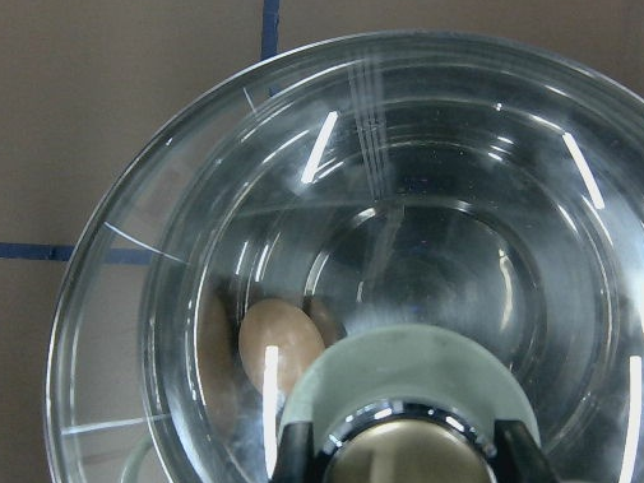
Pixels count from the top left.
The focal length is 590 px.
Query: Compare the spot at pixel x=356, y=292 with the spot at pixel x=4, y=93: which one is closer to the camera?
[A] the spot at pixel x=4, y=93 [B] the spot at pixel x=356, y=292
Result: [B] the spot at pixel x=356, y=292
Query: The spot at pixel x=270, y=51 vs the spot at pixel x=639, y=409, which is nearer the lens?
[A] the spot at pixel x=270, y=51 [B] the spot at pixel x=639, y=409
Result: [B] the spot at pixel x=639, y=409
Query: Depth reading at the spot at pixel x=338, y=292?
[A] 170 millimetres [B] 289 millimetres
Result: [B] 289 millimetres
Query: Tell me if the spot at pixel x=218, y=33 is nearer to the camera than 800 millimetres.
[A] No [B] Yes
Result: [B] Yes
